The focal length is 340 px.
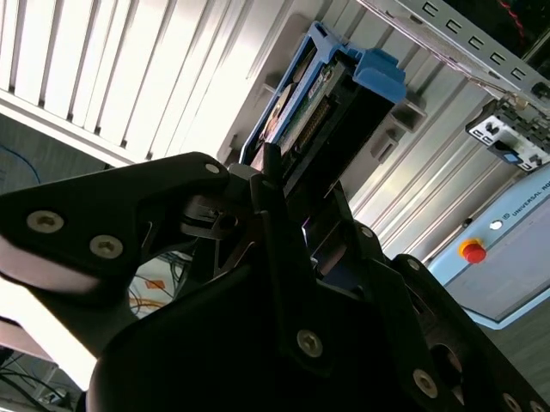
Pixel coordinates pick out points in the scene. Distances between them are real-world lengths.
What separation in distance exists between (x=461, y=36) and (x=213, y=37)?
282mm

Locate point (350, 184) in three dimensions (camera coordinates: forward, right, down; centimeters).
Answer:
(50.0, 11.1, -2.8)

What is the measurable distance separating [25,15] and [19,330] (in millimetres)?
487

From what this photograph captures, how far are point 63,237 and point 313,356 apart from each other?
55mm

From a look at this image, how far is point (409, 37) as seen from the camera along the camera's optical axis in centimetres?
39.3

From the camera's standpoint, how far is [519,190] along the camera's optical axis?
0.455 m

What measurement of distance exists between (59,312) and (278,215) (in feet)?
0.193

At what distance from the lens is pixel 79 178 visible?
8.3 centimetres

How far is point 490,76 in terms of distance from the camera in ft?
0.950

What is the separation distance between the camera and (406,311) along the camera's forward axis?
0.088 m

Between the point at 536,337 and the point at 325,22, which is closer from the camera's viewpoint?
the point at 325,22

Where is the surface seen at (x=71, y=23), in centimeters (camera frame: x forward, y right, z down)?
(41.3, -24.9, -22.2)

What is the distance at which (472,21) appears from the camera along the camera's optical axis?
25.5cm

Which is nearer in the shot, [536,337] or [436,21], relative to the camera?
[436,21]

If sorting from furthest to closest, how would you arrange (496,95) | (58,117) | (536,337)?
(536,337), (58,117), (496,95)

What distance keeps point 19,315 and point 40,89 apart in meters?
0.501

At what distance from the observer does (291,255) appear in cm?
8.8

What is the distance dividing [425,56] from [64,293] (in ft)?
1.502

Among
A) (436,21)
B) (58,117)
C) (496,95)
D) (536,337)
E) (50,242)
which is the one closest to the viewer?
(50,242)

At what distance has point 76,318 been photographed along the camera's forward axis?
0.066 metres

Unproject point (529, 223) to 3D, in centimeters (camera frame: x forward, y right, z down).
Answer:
(49.1, 37.3, 2.9)

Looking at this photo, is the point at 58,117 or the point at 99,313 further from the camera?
the point at 58,117

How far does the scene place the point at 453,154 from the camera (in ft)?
1.569
